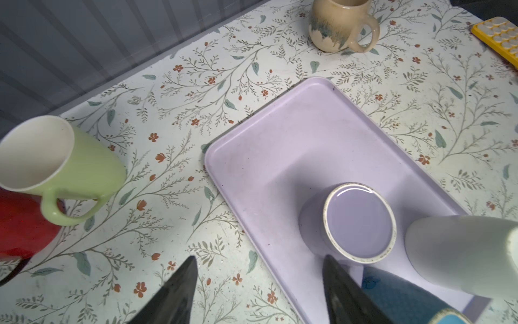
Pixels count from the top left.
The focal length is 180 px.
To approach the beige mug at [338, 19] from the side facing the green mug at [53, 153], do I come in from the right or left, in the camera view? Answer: left
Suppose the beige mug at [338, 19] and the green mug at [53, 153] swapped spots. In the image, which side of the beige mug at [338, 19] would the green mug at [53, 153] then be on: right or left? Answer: right
